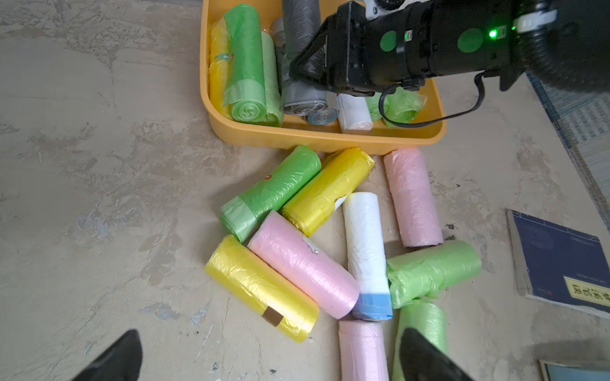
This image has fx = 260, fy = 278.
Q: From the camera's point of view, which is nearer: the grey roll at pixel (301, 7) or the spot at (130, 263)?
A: spot at (130, 263)
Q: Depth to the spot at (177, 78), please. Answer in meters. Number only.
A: 0.368
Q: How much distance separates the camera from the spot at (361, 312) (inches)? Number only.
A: 12.4
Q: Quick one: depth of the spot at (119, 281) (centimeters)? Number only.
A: 25.9
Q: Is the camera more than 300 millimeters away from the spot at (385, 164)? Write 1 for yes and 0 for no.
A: 1
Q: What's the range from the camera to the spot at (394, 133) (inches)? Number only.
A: 18.1
